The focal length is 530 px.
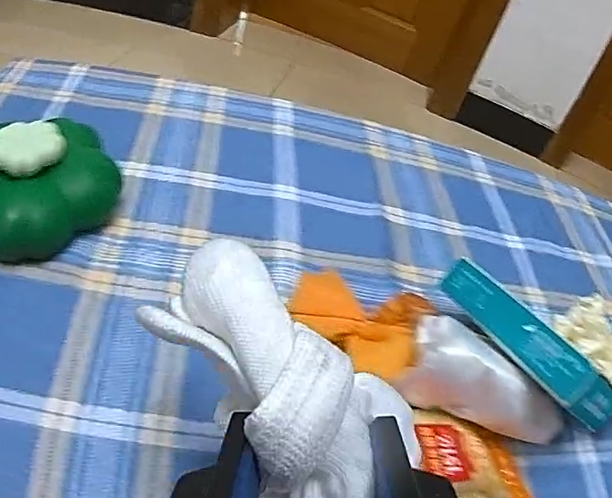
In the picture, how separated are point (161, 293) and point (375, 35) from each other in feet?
6.200

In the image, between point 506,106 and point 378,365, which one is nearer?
point 378,365

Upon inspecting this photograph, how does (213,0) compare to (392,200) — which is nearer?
(392,200)

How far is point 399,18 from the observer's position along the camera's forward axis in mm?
1823

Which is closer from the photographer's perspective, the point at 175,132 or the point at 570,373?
the point at 570,373

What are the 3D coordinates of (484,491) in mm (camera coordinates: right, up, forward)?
(68, -92, 179)

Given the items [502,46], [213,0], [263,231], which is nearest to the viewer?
[263,231]

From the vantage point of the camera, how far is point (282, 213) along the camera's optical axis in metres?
0.288

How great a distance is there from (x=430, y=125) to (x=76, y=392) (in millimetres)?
1663

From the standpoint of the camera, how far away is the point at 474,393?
18.5cm

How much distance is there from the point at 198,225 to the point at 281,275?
0.051 m

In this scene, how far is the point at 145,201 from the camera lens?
268 mm

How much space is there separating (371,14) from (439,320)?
1892 millimetres

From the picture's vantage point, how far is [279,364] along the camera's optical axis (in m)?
0.109

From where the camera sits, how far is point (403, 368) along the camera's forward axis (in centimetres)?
19.8

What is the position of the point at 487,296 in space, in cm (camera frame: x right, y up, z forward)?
(7.8, -1.9, 21.6)

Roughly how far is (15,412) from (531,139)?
1.880 metres

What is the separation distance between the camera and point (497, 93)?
1.683m

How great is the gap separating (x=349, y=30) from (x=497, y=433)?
195.1 cm

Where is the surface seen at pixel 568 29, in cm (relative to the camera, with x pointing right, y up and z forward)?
(84.2, 73.2, 145.9)

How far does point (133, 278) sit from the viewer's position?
0.756 ft

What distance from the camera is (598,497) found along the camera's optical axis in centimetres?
20.3

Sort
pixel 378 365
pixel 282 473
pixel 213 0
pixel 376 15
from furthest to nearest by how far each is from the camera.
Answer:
pixel 376 15 > pixel 213 0 > pixel 378 365 > pixel 282 473
